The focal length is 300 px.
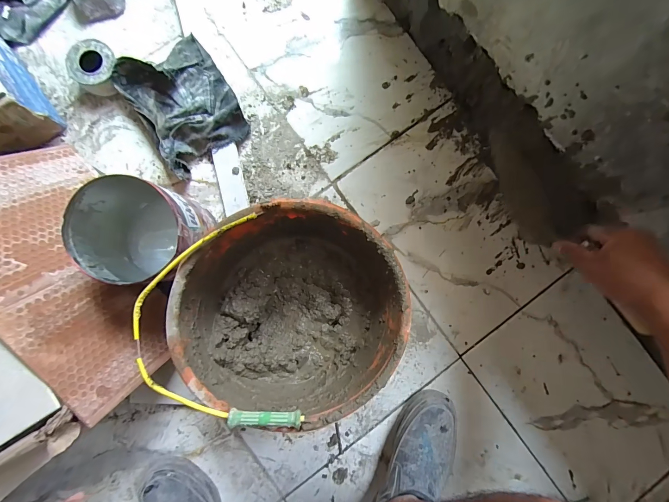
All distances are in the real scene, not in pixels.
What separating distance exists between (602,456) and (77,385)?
0.861m

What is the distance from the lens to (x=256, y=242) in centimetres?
44.1

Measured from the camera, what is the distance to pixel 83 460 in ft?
1.752

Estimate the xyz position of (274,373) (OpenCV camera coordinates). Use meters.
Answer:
(-0.084, 0.172, 0.428)

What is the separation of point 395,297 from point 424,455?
300 mm

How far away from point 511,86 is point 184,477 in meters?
0.813

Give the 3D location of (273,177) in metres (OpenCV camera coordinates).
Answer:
(-0.114, -0.138, 0.571)

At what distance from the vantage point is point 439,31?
0.547 meters

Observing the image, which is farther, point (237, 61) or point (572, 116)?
point (237, 61)

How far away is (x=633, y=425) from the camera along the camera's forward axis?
55.5 cm

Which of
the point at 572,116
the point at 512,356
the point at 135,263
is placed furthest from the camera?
the point at 512,356

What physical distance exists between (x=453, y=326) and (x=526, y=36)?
1.501 feet

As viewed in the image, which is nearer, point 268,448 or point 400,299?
point 400,299

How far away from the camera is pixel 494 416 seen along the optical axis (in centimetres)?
55.9

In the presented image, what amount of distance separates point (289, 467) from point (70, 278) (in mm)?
470

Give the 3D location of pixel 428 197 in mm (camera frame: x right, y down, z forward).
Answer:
(180, -103, 580)

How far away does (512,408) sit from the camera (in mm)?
561

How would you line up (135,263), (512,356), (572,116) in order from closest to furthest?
(572,116), (135,263), (512,356)

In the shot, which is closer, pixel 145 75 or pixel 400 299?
pixel 400 299

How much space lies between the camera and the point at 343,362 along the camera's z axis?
437 millimetres

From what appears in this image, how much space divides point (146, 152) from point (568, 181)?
734mm

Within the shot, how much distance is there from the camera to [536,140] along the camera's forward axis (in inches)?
19.34

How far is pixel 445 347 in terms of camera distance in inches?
22.16
